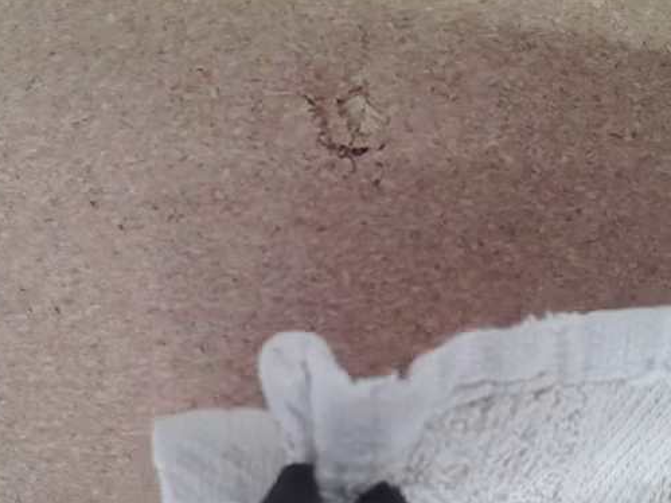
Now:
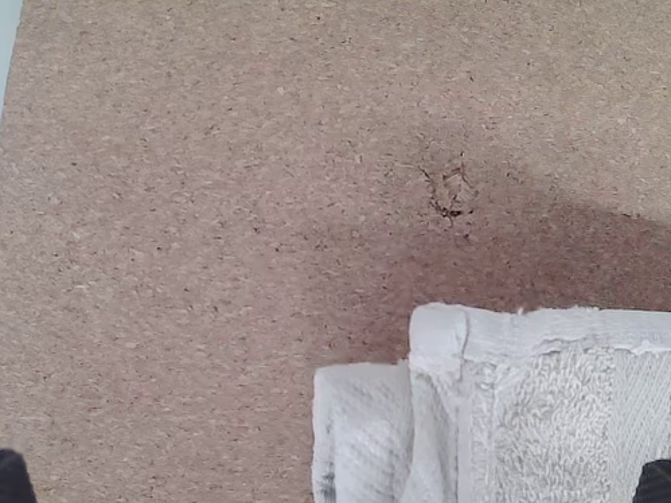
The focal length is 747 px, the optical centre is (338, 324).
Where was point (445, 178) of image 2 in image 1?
[341, 103]
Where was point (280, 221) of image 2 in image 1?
[121, 188]
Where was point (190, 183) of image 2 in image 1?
[13, 155]
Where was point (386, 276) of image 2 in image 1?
[267, 248]
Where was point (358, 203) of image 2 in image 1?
[219, 152]
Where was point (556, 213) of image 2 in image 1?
[509, 138]
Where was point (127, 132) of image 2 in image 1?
out of view
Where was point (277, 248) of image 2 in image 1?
[121, 224]
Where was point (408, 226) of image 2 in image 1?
[291, 176]
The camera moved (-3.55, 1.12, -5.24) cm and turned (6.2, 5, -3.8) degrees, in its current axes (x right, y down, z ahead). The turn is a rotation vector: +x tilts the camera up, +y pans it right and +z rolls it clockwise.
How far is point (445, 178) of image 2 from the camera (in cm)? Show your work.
Match in image 1: (341, 103)
Lens distortion: too large to triangulate
Estimated depth: about 18.3 cm
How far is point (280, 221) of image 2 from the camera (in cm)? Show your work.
Match in image 1: (121, 188)
Lens distortion: too large to triangulate
Estimated depth: about 18.0 cm
